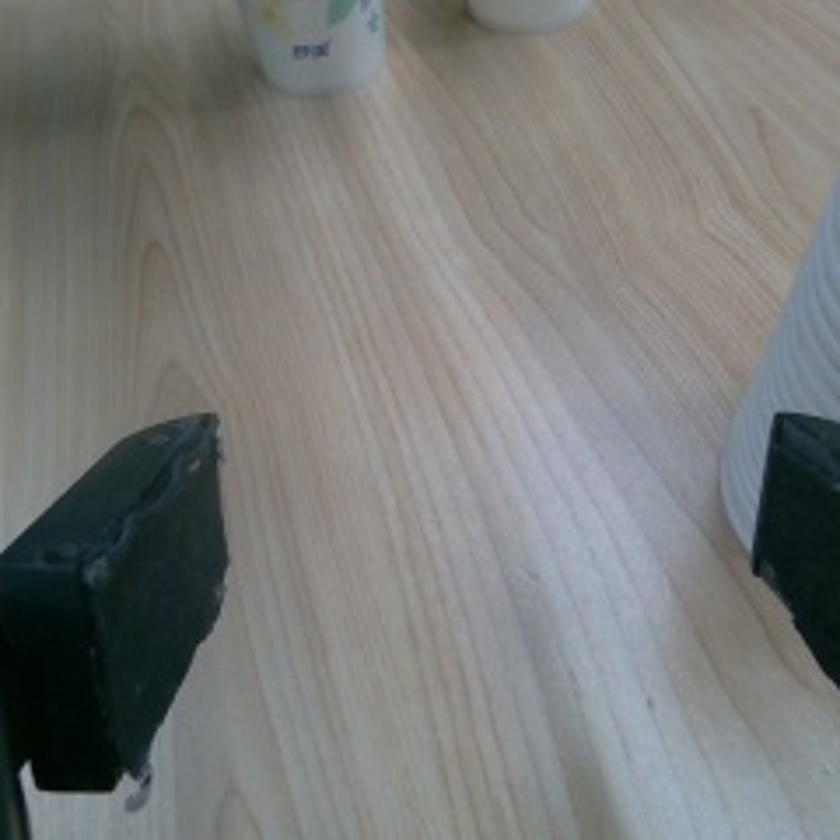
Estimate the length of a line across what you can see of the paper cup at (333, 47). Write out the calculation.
True span ≈ 5.1 cm
Edges: (257, 47), (383, 47)
Apparent span = 383 - 257 = 126 px
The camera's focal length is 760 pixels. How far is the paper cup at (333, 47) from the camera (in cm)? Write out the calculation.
Depth = focal length * true span / apparent span = 760 * 5.1 / 126 = 30.8 cm
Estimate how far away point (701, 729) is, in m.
0.16
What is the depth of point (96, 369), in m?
0.24
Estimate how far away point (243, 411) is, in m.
0.23
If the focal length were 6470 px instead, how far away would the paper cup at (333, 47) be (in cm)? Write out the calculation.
Depth = focal length * true span / apparent span = 6470 * 5.1 / 126 = 261.9 cm
